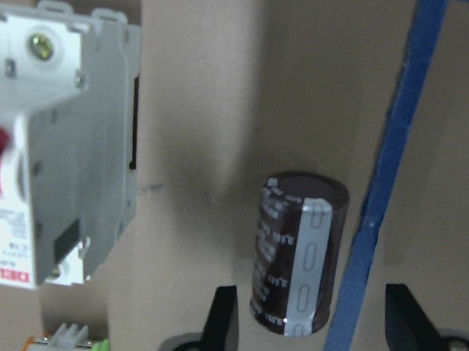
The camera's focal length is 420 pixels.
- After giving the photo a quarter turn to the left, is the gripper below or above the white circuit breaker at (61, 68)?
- Above.
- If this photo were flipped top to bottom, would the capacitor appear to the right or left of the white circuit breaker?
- Right.
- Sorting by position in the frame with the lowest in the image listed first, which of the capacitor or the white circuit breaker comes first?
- The capacitor.
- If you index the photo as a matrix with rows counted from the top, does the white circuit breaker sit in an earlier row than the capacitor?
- Yes.
